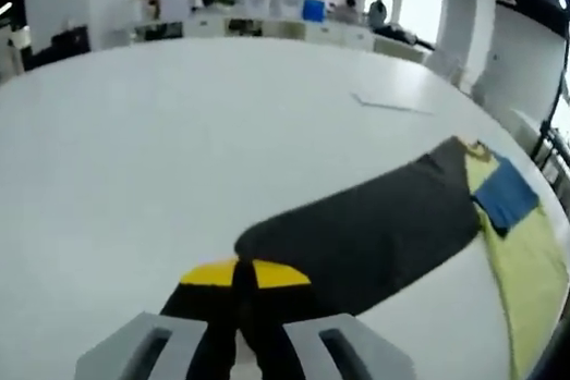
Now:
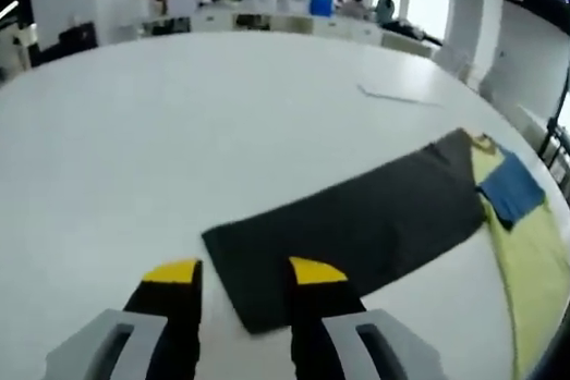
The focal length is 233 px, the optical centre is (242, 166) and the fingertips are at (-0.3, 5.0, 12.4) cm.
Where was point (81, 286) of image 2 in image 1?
[83, 295]
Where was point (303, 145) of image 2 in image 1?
[298, 155]
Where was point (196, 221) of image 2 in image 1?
[198, 229]
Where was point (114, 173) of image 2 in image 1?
[110, 182]
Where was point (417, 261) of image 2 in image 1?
[415, 274]
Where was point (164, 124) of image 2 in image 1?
[158, 133]
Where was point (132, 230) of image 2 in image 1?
[132, 238]
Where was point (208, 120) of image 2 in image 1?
[203, 129]
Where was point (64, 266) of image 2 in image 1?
[64, 274]
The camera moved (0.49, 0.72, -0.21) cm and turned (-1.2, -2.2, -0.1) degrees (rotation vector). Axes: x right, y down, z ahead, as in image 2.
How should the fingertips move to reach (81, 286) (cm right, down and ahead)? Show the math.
In image 1: (83, 295)
Lens distortion: too large to triangulate
Estimated depth ≈ 13.4 cm
Right of the camera ≈ -12.9 cm
Down from the camera ≈ 9.7 cm
Offset = (right, down, depth) − fingertips = (-12.9, 9.7, 13.4) − (-0.3, 5.0, 12.4) = (-12.6, 4.7, 1.0) cm
Between the fingers? no
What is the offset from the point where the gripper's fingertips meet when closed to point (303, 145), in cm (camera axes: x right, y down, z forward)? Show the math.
In image 1: (298, 155)
Lens distortion: small
Corrected for the turn = (298, 155) rotated by (1.2, 2.2, 0.1) degrees = (308, 150)
Parallax in x = 308 − 303 = 5 px, too small to triangulate
Estimated depth ≈ 26.3 cm
Right of the camera ≈ 7.1 cm
Down from the camera ≈ -2.4 cm
Offset = (right, down, depth) − fingertips = (7.1, -2.4, 26.3) − (-0.3, 5.0, 12.4) = (7.4, -7.4, 13.9) cm
Between the fingers? no
